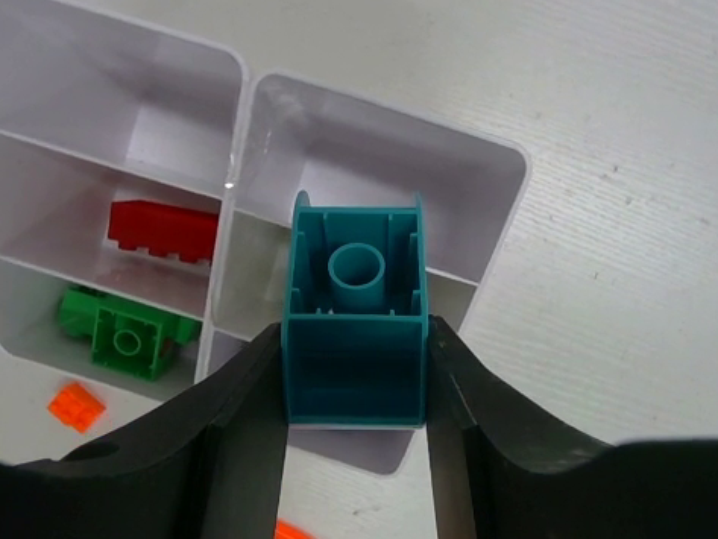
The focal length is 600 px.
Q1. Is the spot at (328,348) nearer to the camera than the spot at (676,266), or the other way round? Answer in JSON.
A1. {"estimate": "spot at (328,348)"}

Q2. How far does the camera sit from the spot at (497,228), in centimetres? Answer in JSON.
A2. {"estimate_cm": 21.1}

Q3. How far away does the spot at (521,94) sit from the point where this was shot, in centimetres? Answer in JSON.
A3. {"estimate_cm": 31.9}

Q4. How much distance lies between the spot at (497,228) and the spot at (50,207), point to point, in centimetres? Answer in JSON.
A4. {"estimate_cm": 20.1}

